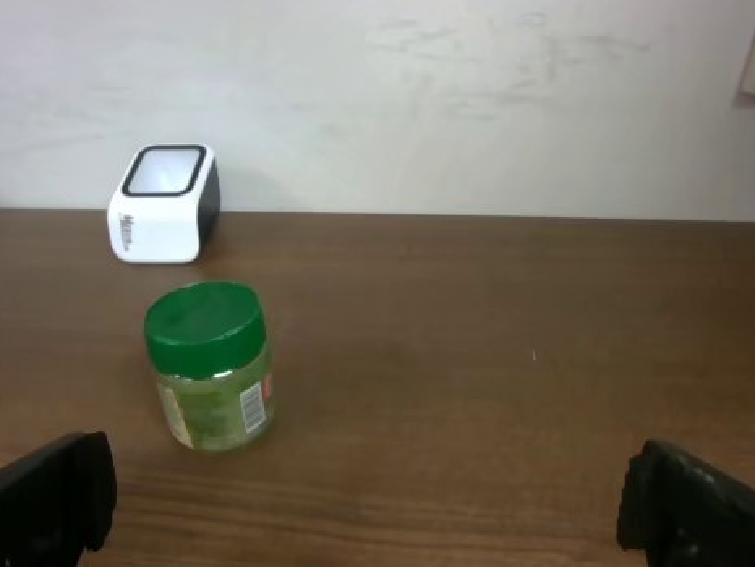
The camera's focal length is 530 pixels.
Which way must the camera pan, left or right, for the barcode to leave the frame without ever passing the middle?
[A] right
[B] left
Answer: [A]
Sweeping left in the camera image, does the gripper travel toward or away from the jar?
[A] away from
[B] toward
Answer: [B]
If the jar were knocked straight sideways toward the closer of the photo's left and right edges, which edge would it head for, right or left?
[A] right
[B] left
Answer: [B]
